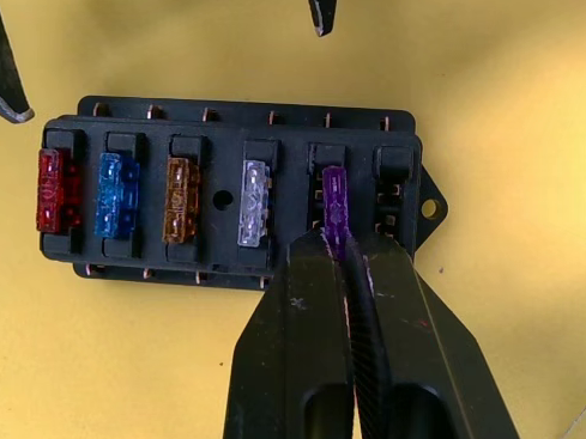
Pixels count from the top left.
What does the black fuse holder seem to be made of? It seems to be made of black plastic with metal terminals.
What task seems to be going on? The gripper seems to be inserting a fuse into the holder or removing one from it.
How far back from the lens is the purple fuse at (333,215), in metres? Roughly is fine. 0.11
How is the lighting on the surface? The lighting is uneven, with bright patches and darker areas on the yellow surface.
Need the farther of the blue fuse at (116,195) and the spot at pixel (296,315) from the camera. blue fuse at (116,195)
